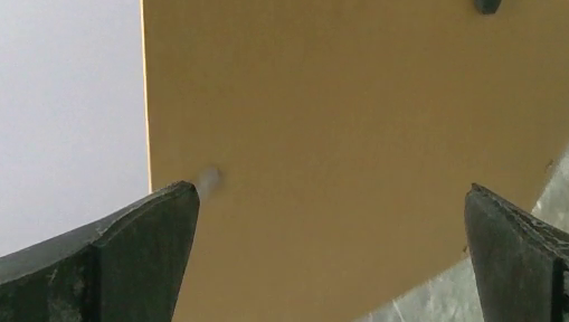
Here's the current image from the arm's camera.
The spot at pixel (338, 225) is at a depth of 29.4 centimetres.
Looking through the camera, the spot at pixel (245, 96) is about 21.0 centimetres away.
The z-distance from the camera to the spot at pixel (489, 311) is 12.0 centimetres.
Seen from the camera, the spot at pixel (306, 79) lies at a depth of 22.0 centimetres.
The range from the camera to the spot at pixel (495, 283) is 11.4 centimetres.
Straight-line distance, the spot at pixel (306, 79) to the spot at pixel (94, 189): 54.2 centimetres.
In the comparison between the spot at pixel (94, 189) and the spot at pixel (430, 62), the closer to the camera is the spot at pixel (430, 62).
